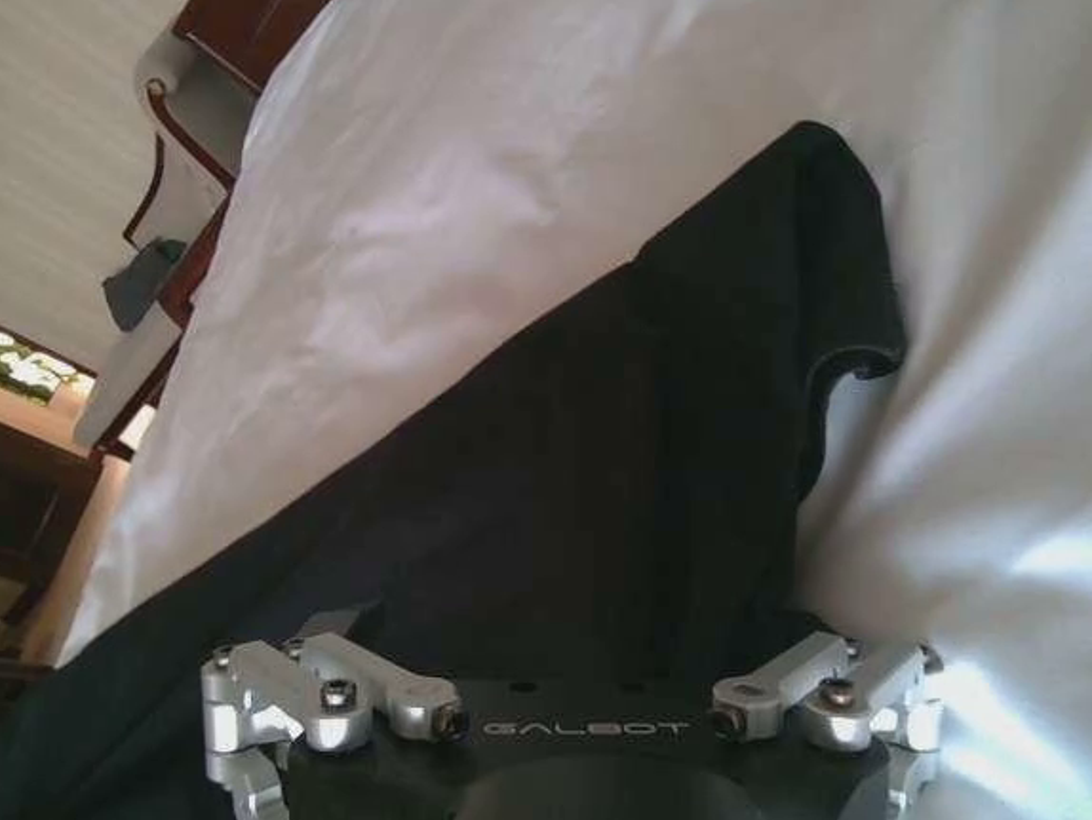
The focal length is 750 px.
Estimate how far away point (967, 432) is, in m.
0.15
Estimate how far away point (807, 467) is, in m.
0.18
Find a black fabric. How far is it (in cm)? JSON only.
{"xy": [134, 288], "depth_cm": 342.4}
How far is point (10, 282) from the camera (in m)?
3.71
